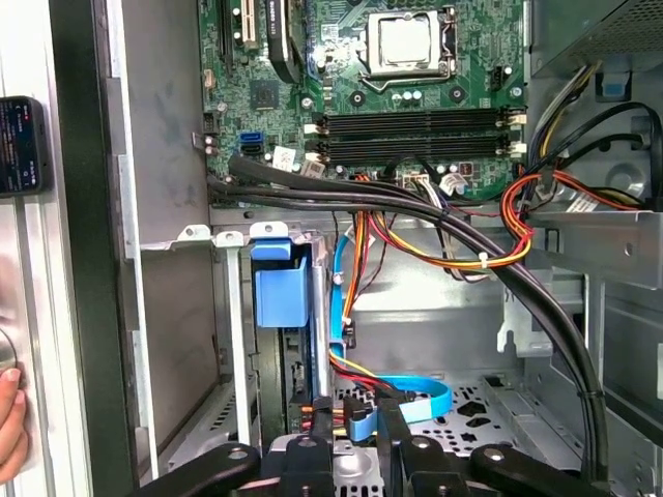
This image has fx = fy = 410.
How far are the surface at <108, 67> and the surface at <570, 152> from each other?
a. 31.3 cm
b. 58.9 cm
a
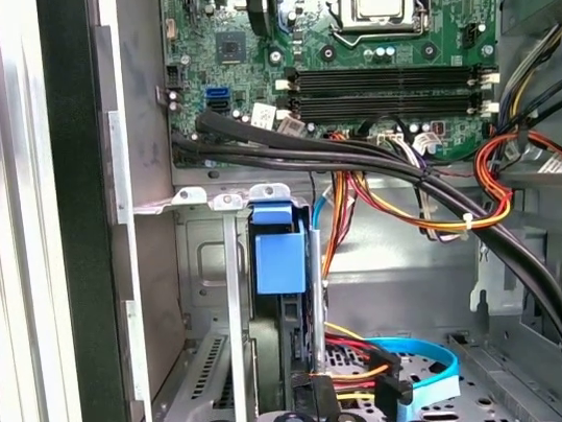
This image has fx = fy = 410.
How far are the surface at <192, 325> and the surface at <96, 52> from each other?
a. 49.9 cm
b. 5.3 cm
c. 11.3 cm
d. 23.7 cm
d
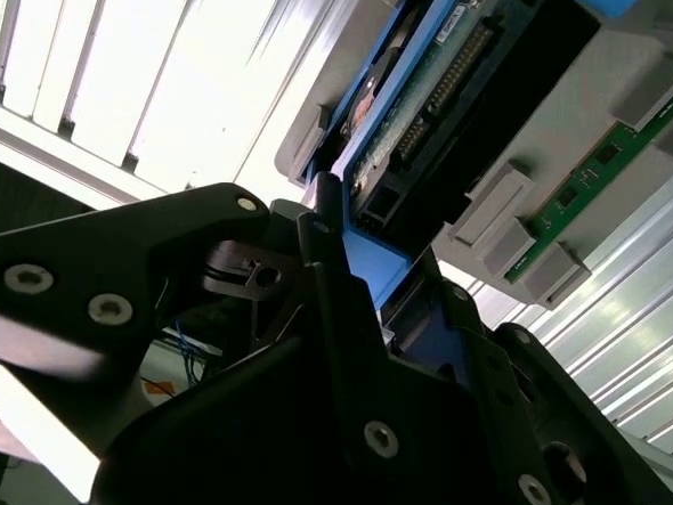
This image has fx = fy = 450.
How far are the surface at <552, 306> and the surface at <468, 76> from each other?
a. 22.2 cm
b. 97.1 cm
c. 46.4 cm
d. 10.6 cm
a
